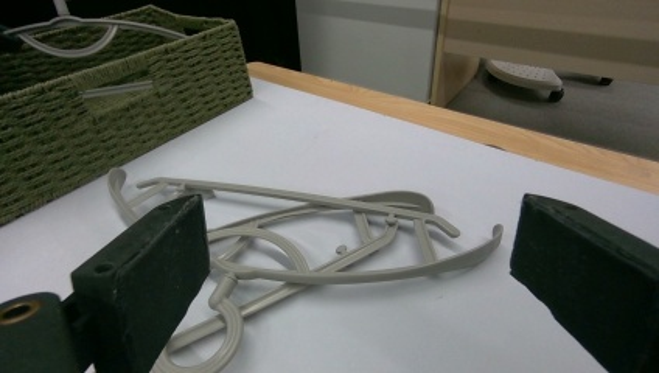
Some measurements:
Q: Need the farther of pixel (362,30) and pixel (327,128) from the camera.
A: pixel (362,30)
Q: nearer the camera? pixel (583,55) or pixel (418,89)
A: pixel (583,55)
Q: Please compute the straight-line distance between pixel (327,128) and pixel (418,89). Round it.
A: 121 cm
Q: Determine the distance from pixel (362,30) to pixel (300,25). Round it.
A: 35 cm
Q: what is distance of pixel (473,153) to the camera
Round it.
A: 40 cm
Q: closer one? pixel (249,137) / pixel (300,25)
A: pixel (249,137)
